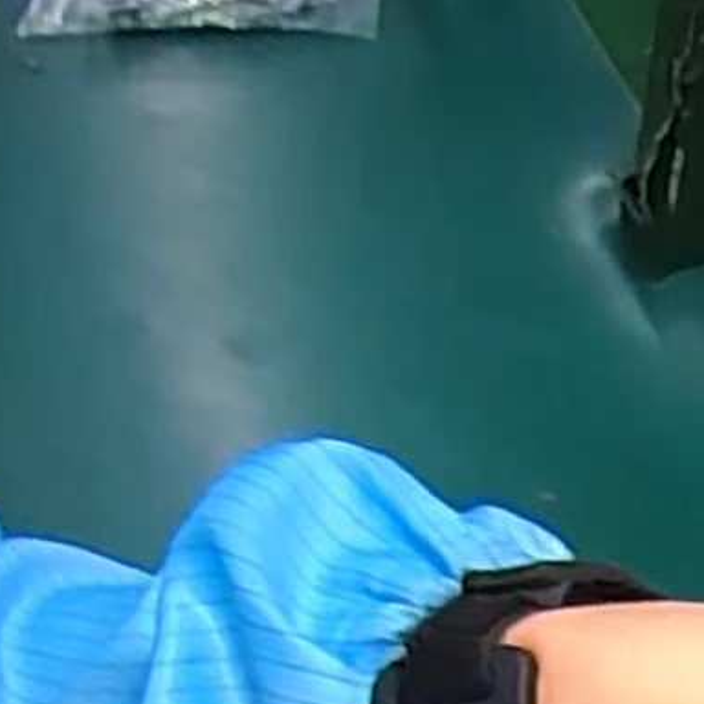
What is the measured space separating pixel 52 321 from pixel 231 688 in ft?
1.434

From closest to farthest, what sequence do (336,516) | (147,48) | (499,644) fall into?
(499,644) → (336,516) → (147,48)

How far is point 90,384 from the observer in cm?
66.5

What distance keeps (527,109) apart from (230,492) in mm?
458

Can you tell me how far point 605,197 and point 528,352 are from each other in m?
0.092

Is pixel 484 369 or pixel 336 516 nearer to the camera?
pixel 336 516

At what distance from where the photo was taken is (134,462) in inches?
25.78

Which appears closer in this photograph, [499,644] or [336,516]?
[499,644]

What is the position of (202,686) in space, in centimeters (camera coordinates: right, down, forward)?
(-2.8, 6.3, 26.6)

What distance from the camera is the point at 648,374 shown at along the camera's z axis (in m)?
0.578

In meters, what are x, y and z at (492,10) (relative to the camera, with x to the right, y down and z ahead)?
(0.077, -0.186, 0.789)

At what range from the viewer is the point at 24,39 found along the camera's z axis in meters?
0.790

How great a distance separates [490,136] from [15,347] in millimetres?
246

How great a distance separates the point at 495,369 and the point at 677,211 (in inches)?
4.04

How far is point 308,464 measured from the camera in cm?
27.8

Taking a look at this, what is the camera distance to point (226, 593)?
270 mm

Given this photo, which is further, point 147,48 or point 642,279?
point 147,48

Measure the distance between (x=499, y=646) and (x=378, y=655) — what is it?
0.100ft

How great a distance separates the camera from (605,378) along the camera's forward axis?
0.588 meters

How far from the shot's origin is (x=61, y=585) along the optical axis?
0.351 meters

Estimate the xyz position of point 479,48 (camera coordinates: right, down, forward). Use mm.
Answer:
(67, -158, 751)

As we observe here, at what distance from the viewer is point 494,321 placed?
0.606 metres

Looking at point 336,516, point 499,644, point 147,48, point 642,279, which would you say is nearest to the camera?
point 499,644
